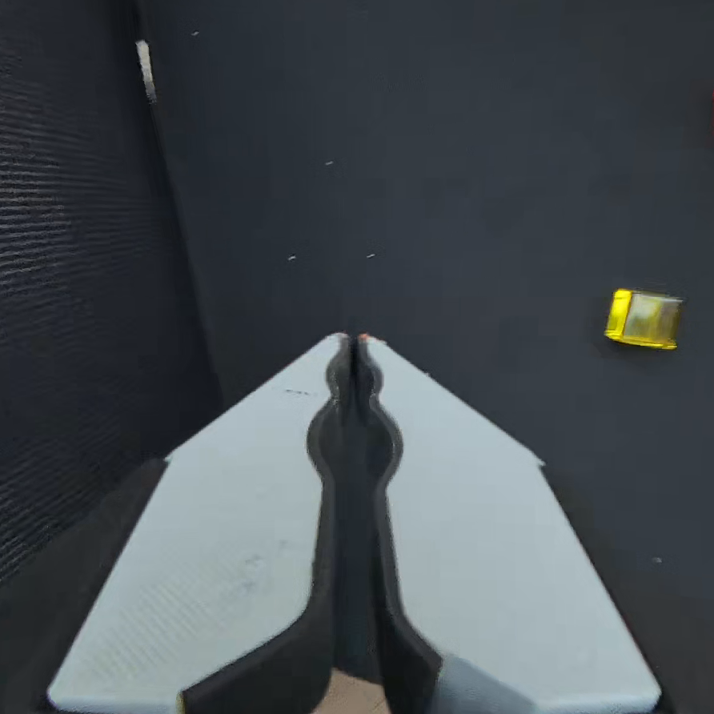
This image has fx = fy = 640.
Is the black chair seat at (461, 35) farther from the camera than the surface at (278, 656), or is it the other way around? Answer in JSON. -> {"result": "black chair seat at (461, 35)"}
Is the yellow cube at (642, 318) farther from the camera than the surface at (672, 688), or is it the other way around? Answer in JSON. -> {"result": "yellow cube at (642, 318)"}
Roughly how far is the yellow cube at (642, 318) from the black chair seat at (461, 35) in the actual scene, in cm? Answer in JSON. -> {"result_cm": 15.9}
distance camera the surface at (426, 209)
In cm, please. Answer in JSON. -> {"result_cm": 33.5}
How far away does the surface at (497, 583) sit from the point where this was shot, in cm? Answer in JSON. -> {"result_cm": 7.5}
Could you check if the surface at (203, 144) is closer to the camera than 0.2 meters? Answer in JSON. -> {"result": false}
